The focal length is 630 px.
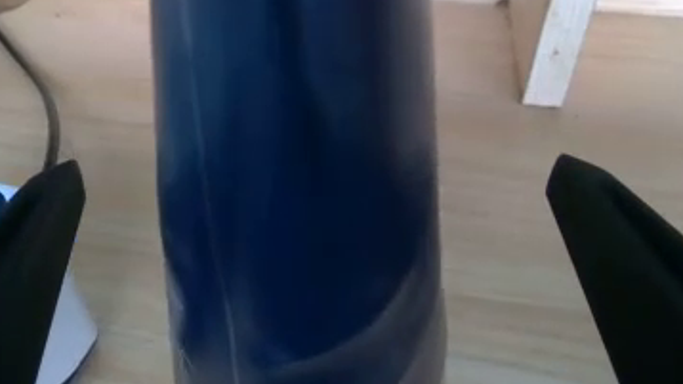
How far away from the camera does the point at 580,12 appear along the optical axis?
0.278 metres

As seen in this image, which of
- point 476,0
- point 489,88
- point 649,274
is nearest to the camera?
point 649,274

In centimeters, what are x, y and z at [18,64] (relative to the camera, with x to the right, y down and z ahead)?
(-18.1, -7.1, 33.2)

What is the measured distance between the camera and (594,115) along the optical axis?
0.294m

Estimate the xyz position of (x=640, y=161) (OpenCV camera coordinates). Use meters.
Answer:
(0.121, -0.012, 0.271)

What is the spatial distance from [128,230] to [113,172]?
0.125 feet

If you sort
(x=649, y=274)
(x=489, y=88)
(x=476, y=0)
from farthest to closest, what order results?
1. (x=476, y=0)
2. (x=489, y=88)
3. (x=649, y=274)

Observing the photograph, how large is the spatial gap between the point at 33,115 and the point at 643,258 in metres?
0.283

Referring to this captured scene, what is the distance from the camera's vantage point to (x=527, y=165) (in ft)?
0.872

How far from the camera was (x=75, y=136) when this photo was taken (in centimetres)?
28.4

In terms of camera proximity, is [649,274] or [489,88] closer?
[649,274]

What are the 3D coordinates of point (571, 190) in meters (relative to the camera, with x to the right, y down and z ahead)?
(0.040, 0.000, 0.116)

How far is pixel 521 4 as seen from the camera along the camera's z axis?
33.1 cm

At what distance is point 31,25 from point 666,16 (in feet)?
1.205

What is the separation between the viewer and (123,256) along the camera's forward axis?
228 millimetres

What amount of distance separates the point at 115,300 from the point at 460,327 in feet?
0.388

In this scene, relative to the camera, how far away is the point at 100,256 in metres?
0.229

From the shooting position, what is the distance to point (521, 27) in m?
0.324

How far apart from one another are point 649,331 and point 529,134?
0.642ft

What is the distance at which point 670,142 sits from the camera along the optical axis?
0.917 feet
